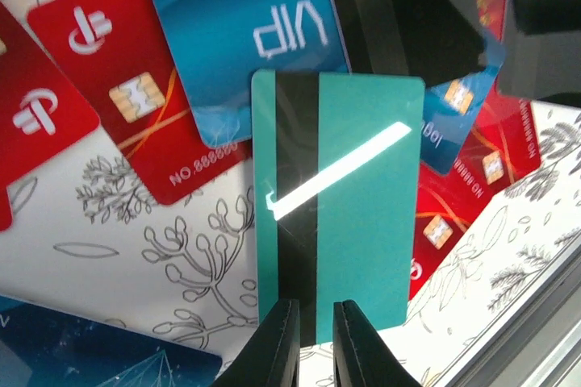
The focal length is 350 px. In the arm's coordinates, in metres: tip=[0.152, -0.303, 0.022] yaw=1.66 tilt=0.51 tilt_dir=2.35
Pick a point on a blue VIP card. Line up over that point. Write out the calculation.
Blue VIP card: pixel (232, 36)
Going straight down, the gripper lands at: (299, 298)
Error right in the picture ≈ -0.018 m
Error up in the picture ≈ 0.075 m
Picture right, in the arm's axes = (cos(yaw), sin(yaw)) = (cos(1.66), sin(1.66)) = (-0.089, 0.996)
Picture up, in the arm's axes = (-sin(yaw), cos(yaw)) = (-0.996, -0.089)
Move = error right × picture right + error up × picture up = -0.018 × (-0.089, 0.996) + 0.075 × (-0.996, -0.089) = (-0.073, -0.025) m
Goal = tip + move = (0.152, -0.303) + (-0.073, -0.025) = (0.079, -0.328) m
Distance to move = √((-0.073)² + (-0.025)²) = 0.077 m
Lined up before the move (within 0.02 m)? 0.077 ≥ 0.02, so no
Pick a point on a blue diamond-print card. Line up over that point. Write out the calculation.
Blue diamond-print card: pixel (37, 347)
Going straight down, the gripper lands at: (299, 298)
Error right in the picture ≈ -0.068 m
Error up in the picture ≈ -0.002 m
Picture right, in the arm's axes = (cos(yaw), sin(yaw)) = (cos(1.66), sin(1.66)) = (-0.089, 0.996)
Picture up, in the arm's axes = (-sin(yaw), cos(yaw)) = (-0.996, -0.089)
Move = error right × picture right + error up × picture up = -0.068 × (-0.089, 0.996) + (-0.002) × (-0.996, -0.089) = (0.008, -0.068) m
Goal = tip + move = (0.152, -0.303) + (0.008, -0.068) = (0.160, -0.371) m
Distance to move = √(0.008² + (-0.068)²) = 0.068 m
Lined up before the move (within 0.02 m)? 0.068 ≥ 0.02, so no
